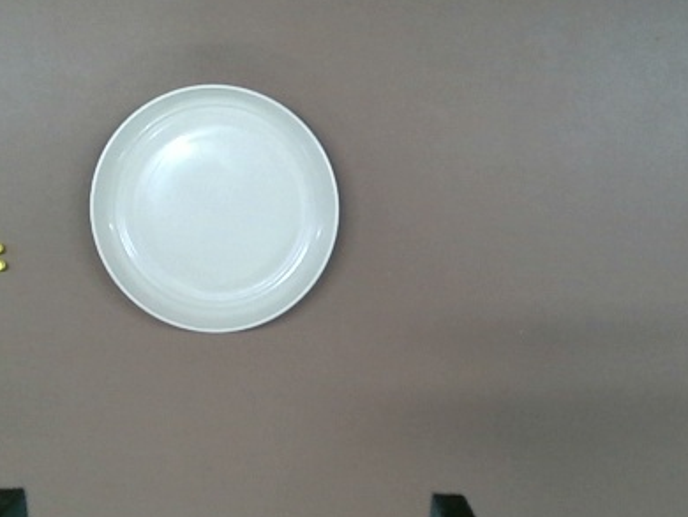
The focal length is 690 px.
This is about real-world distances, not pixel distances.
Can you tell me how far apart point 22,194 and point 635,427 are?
1.865 feet

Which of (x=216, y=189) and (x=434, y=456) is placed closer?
(x=216, y=189)

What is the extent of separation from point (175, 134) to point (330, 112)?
128 millimetres

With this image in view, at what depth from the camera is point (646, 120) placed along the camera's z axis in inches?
23.21

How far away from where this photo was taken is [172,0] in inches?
21.09

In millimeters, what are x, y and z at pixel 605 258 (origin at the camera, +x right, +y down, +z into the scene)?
(222, 0, 603)

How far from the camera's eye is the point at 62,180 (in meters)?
0.547

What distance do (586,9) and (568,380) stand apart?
31.1 cm

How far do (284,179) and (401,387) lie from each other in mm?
206

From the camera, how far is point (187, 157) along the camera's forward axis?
54.9cm

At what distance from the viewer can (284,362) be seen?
58.7 centimetres

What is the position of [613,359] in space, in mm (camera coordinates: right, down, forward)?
(233, 88, 616)

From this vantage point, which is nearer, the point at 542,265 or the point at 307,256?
the point at 307,256

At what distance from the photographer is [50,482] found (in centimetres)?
58.2

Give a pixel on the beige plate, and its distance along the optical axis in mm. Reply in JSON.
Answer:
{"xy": [214, 207], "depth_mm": 557}

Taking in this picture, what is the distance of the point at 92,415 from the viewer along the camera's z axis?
0.577 meters

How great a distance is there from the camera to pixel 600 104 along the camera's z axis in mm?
584
